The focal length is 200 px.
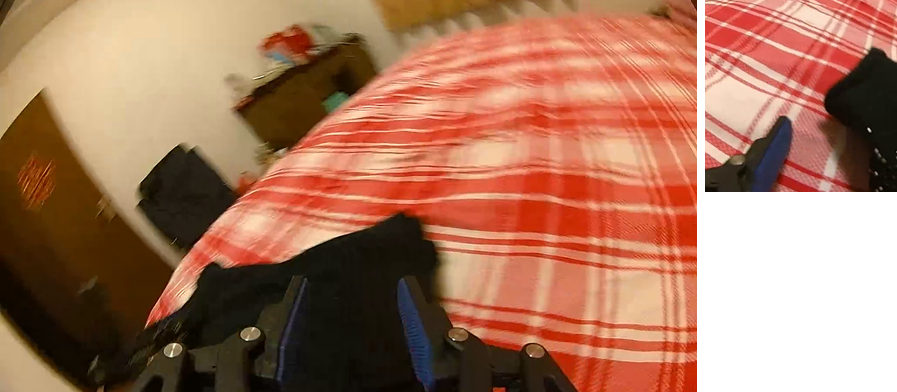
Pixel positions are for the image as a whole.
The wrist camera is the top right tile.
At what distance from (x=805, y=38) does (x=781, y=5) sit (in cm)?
7.6

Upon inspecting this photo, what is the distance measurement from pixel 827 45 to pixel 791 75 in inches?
2.45

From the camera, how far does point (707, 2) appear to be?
243mm

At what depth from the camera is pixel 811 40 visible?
0.205 m

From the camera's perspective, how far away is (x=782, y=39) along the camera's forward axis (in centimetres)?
19.8

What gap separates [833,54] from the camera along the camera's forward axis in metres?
0.197

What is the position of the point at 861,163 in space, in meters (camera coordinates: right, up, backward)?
(0.038, -0.047, -0.127)

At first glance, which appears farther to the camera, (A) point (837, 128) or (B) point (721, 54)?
(B) point (721, 54)

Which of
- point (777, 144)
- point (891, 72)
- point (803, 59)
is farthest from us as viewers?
point (803, 59)

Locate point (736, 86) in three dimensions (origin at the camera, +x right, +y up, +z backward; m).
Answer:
(-0.050, 0.006, -0.150)

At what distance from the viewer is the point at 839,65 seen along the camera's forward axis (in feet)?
0.614

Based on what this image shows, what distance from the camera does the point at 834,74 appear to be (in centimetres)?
17.8

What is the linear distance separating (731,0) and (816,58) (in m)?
0.158

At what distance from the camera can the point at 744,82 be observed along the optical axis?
15.3cm

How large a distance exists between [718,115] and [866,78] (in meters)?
0.104

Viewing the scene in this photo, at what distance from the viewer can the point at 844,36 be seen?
8.87 inches

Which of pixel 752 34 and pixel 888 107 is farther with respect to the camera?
pixel 752 34
